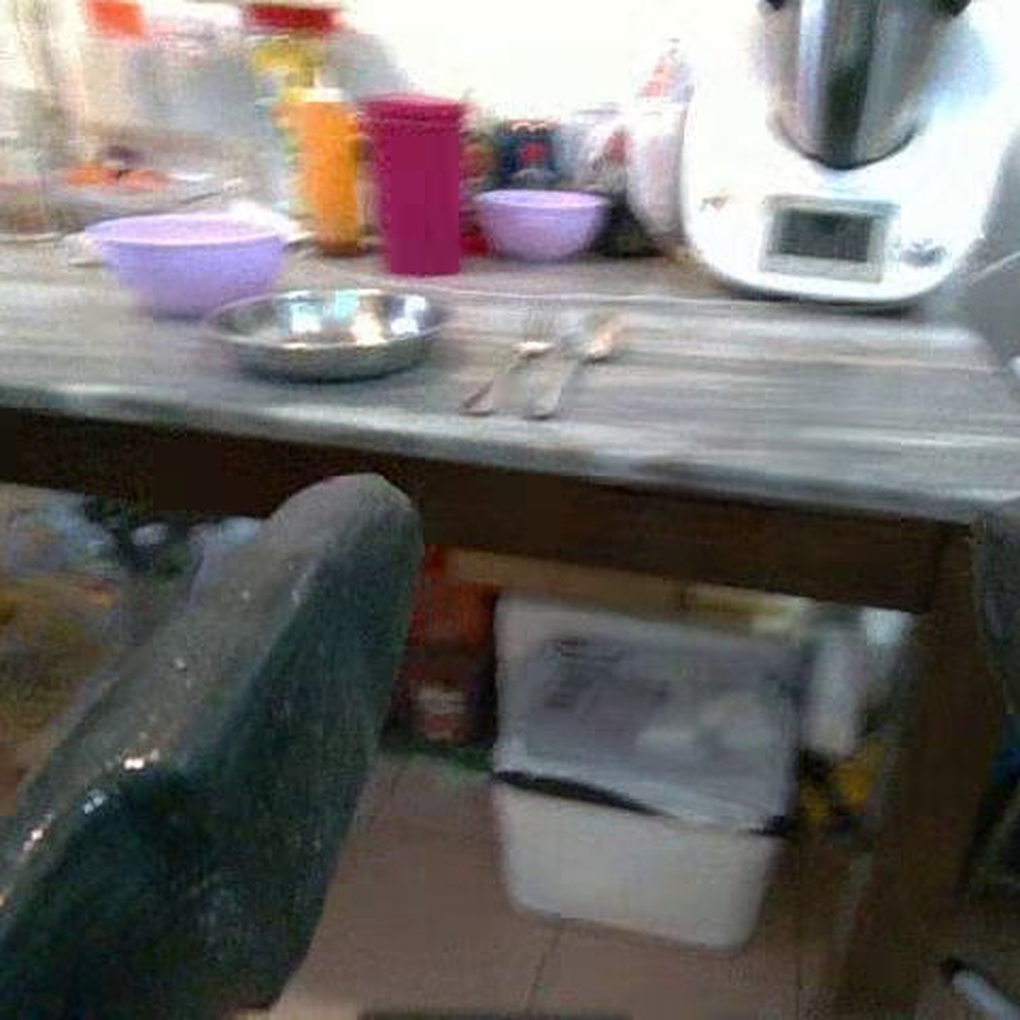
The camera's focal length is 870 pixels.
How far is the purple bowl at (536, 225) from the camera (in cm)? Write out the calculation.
True span ≈ 13.0 cm
Opposite edges: (481, 225), (602, 225)
Apparent span = 602 − 481 = 121 px
Distance from the camera = focal length × true span / apparent span = 870 × 13.0 / 121 = 93.5 cm
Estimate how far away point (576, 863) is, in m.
0.91
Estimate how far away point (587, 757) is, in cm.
86.9
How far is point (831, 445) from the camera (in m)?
0.51
